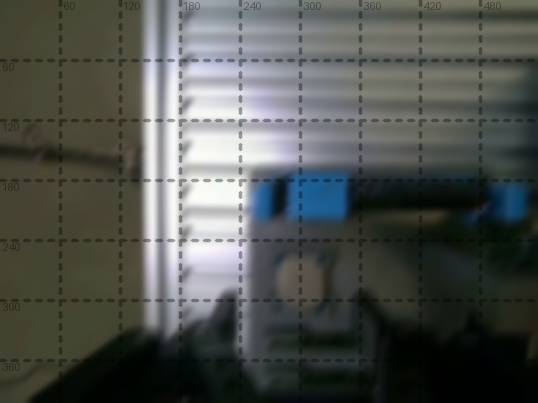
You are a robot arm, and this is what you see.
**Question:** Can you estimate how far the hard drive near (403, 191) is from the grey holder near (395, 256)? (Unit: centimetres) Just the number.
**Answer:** 16.5

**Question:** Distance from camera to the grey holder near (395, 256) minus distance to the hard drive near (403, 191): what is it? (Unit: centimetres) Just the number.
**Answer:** 14.7

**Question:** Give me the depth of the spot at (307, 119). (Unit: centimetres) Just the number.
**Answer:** 29.6

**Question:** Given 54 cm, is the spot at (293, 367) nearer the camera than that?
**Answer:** yep

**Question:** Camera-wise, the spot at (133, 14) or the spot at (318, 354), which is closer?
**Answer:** spot at (318, 354)

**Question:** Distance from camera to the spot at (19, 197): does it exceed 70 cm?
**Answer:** yep

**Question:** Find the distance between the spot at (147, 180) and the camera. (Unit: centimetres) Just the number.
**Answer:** 29.6

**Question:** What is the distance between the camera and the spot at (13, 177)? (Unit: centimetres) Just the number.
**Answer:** 115.8

